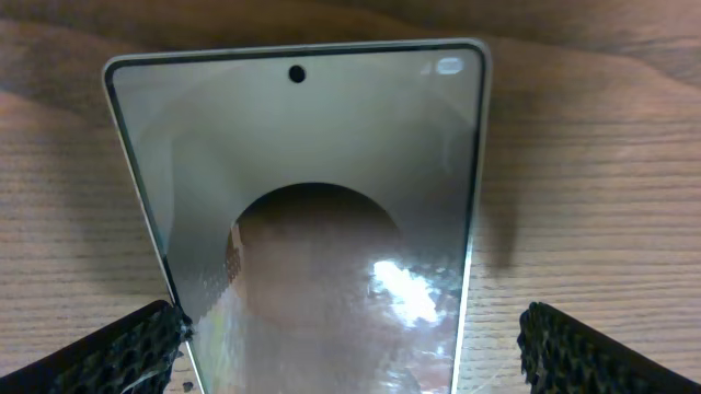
What's the remaining forward stroke to the phone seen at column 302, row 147?
0.6cm
Which direction, left or right, aligns the end effector with the phone?
A. left
B. right
A.
In the picture from the camera on the wrist, what's the up/down difference between the phone and the gripper's direction line?
A. up: 4.7cm
B. down: 4.7cm
A.
